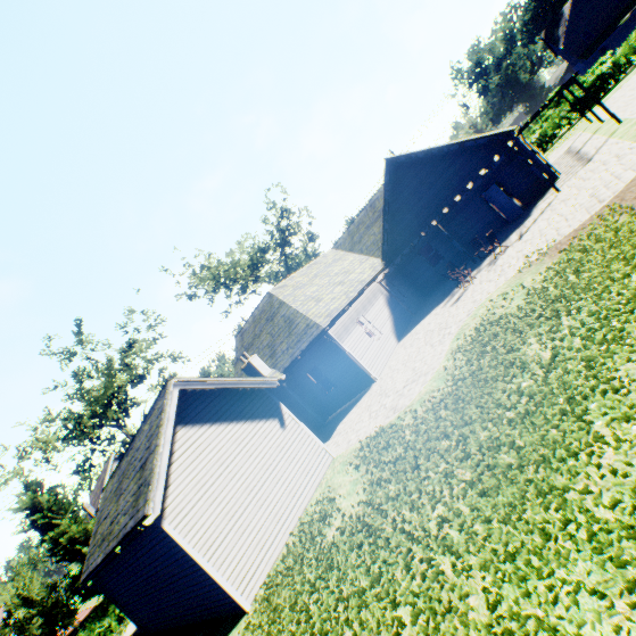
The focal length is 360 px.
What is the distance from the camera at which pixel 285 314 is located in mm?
20926

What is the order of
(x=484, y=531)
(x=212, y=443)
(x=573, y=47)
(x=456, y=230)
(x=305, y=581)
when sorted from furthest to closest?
(x=573, y=47), (x=456, y=230), (x=212, y=443), (x=305, y=581), (x=484, y=531)

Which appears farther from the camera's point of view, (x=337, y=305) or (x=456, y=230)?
(x=456, y=230)

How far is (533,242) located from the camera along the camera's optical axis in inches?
530

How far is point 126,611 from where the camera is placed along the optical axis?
1505cm

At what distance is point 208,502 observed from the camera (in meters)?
10.1

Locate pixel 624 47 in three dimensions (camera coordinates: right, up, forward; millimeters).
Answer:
(24110, 21321, 27833)

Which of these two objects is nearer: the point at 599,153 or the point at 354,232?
the point at 599,153

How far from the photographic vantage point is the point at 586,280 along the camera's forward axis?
775cm

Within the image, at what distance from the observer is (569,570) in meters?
3.57

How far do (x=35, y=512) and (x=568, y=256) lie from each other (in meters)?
48.5

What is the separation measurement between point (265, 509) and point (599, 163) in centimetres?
1800

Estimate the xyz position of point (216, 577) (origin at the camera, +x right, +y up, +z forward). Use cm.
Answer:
(-249, -641, 914)

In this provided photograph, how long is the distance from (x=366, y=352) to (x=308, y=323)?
3175 mm

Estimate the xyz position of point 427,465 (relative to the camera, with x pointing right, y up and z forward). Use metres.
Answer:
(2.20, -2.97, 7.29)

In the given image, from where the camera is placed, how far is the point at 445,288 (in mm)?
20807

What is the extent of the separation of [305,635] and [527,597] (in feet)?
14.5

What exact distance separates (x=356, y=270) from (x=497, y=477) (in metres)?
19.6

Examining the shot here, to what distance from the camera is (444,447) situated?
24.0 ft

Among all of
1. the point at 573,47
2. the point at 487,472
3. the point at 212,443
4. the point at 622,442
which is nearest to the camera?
the point at 622,442

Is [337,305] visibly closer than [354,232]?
Yes

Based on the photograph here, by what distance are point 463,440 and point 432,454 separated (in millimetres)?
831

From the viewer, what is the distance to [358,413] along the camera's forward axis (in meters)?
15.0
